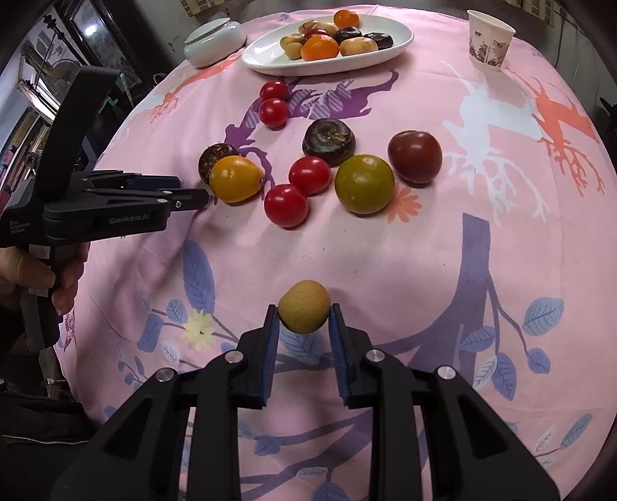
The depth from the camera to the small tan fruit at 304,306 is 106 millimetres.
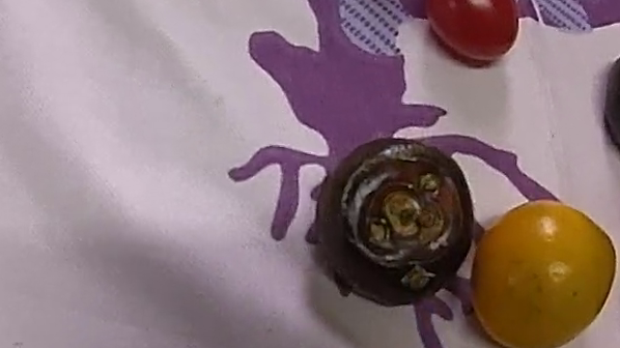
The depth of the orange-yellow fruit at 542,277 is 138 millimetres.
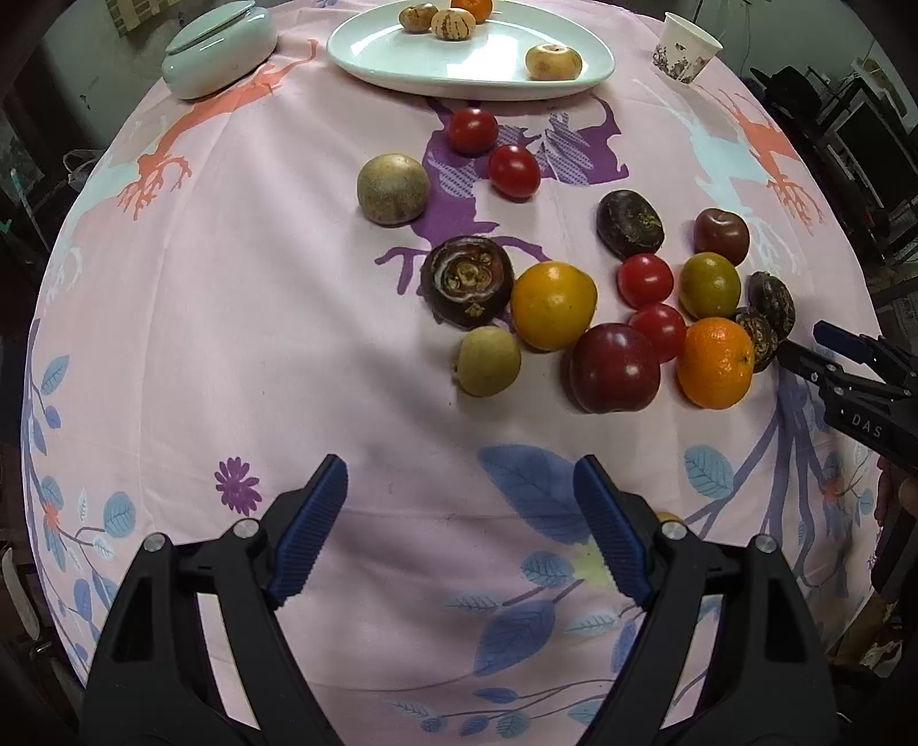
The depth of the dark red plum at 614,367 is 129 millimetres.
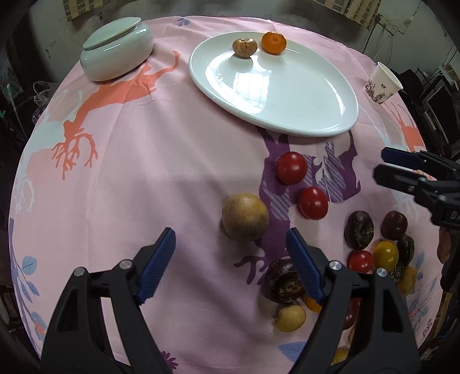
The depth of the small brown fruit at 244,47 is 215 millimetres.
